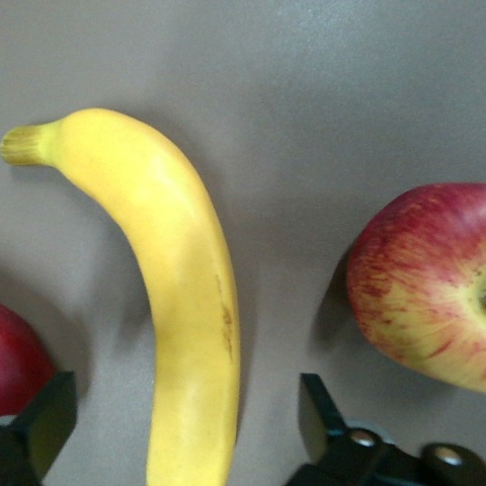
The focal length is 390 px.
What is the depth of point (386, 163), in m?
0.170
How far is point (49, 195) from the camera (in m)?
0.188
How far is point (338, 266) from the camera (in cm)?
17.6
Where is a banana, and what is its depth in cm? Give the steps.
Pixel: (179, 305)
Edge pixels: (77, 111), (231, 460)
Span in the image = √((231 - 77)² + (460 - 111)²) = 381 px
Real span ≈ 15.4 cm
Distance from the camera = focal length · real span / span in the image = 390 · 15.4 / 381 = 15.8 cm
